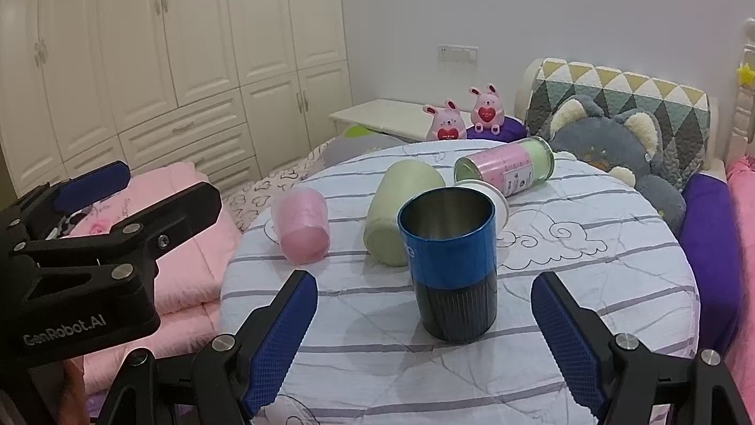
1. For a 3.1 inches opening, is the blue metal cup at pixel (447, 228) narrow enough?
yes
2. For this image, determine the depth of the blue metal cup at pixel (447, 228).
25.0 centimetres
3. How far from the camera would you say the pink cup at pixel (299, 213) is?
32.9 centimetres
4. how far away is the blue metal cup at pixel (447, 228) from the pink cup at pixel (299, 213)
16.8 centimetres
